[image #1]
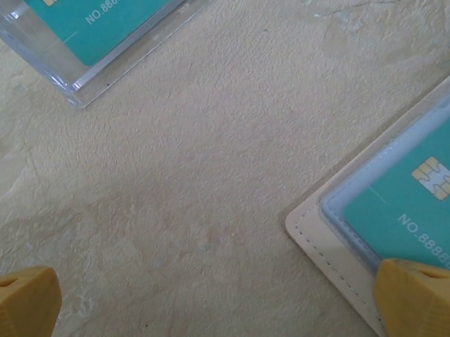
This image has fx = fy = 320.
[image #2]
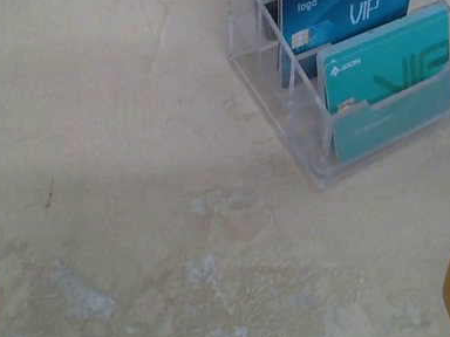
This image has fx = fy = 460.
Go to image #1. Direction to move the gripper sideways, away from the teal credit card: left.
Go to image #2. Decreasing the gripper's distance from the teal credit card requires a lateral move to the right.
